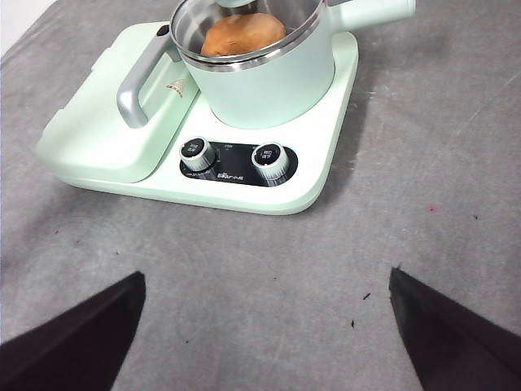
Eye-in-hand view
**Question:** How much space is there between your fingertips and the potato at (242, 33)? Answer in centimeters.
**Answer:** 29.8

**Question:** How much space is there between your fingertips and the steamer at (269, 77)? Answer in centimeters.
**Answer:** 26.0

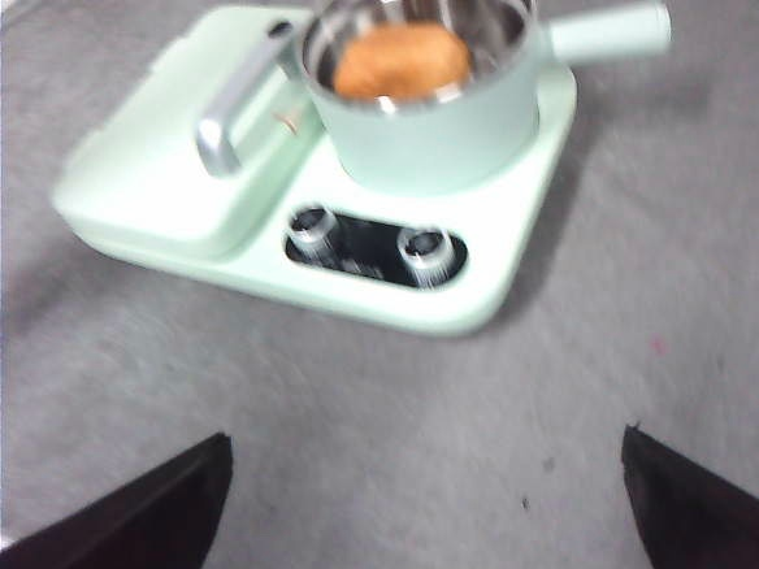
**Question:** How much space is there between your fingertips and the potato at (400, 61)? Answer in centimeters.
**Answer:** 30.3

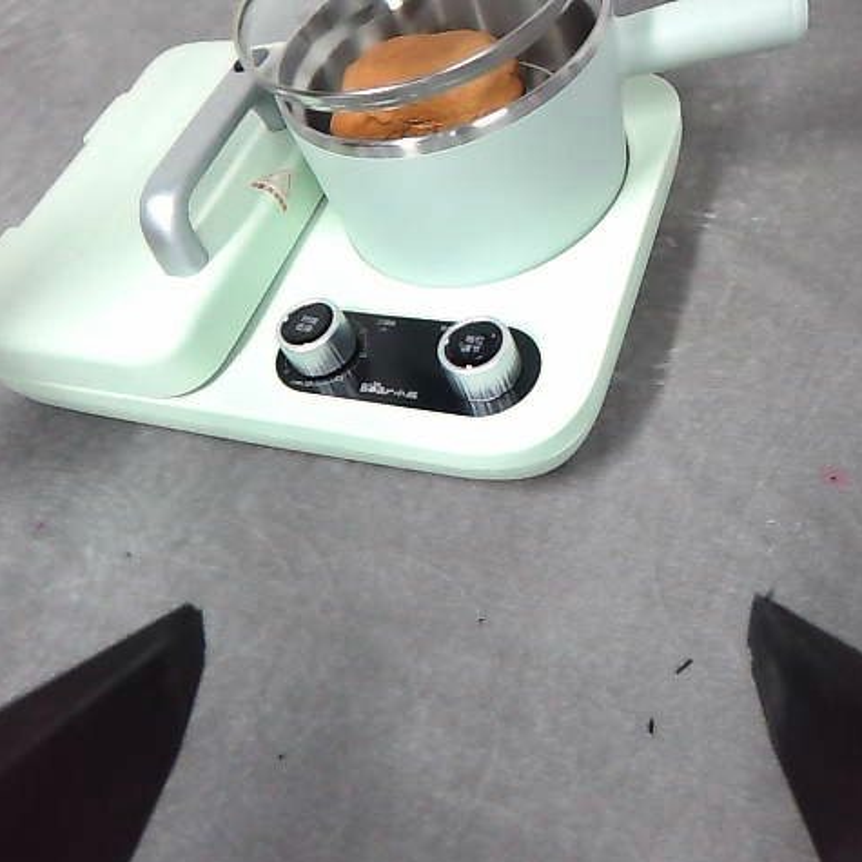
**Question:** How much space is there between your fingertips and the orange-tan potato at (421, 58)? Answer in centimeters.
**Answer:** 30.6

